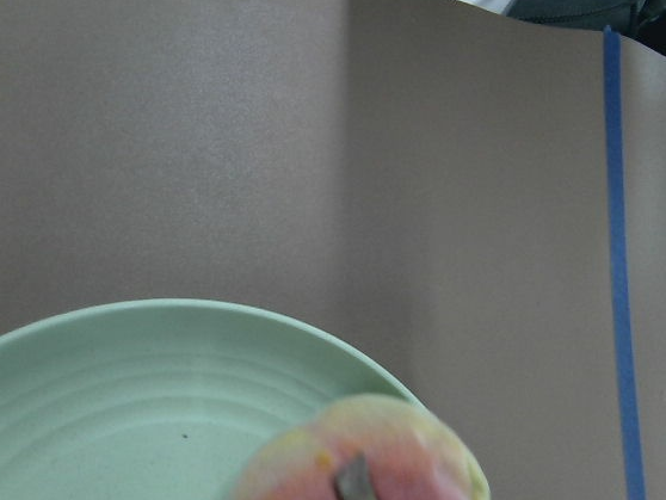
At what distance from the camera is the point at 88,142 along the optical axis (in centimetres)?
21.7

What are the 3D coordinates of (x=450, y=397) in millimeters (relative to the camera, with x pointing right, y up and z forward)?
(50, -63, 236)

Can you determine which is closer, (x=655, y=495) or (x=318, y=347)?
(x=318, y=347)

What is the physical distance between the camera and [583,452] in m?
0.25

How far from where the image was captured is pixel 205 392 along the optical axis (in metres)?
0.20

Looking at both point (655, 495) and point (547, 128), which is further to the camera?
point (547, 128)

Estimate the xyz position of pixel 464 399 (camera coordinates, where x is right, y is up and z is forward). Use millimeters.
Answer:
(57, -64, 238)

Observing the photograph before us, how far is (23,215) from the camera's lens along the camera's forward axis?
203 mm

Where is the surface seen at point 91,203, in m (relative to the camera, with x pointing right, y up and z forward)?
(-0.094, 0.018, 0.212)

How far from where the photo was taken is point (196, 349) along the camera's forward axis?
0.19m

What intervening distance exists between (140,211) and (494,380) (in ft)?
0.55

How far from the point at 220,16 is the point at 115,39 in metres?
0.05

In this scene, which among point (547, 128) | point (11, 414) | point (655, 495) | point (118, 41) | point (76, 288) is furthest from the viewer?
point (547, 128)

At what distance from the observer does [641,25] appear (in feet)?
1.39

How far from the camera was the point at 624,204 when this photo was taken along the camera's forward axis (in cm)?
29.2

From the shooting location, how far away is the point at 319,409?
0.672ft

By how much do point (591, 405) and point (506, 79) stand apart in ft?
0.55

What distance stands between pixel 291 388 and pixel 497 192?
14.0 centimetres

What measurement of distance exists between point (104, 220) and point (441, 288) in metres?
0.14

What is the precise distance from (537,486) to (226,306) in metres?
0.16

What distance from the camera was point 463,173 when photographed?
0.27 m

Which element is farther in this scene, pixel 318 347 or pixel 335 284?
pixel 335 284

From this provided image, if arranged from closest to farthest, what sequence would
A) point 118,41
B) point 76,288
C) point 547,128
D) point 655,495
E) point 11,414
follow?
1. point 11,414
2. point 76,288
3. point 118,41
4. point 655,495
5. point 547,128
